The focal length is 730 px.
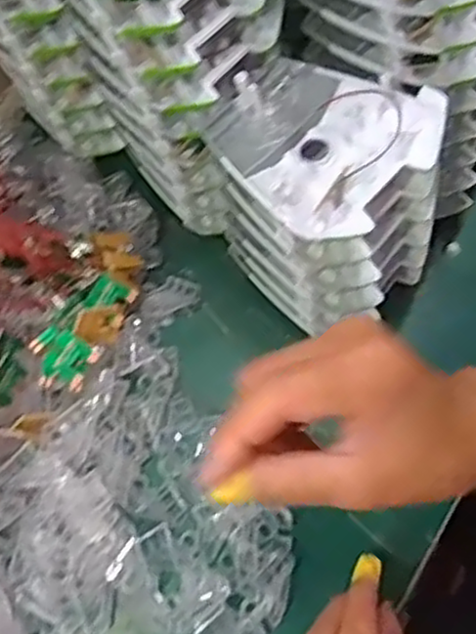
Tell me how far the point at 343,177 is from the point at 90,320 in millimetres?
171

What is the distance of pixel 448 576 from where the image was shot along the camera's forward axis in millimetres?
577

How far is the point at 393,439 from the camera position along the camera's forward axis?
0.930 ft

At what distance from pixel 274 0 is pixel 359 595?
0.31 metres

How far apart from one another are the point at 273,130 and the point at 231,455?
0.616 feet

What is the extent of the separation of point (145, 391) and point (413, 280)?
18.5cm

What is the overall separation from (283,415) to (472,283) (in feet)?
0.85

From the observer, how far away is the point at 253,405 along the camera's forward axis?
0.921ft

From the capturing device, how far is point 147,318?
48.3cm

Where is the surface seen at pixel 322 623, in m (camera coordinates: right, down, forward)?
(0.040, 0.147, 0.371)

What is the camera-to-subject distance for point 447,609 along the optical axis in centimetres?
57.8

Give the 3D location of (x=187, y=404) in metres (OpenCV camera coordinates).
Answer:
(-0.032, 0.054, 0.464)

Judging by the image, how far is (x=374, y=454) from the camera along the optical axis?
286 millimetres

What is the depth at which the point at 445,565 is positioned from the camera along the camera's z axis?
577 mm

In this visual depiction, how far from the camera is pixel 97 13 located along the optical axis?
348 mm

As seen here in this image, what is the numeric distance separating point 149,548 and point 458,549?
25.9 centimetres

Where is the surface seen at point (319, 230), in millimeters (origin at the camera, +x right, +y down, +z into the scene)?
(39, -43, 354)

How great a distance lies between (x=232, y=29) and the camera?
15.56 inches

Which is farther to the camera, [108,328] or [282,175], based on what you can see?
[108,328]
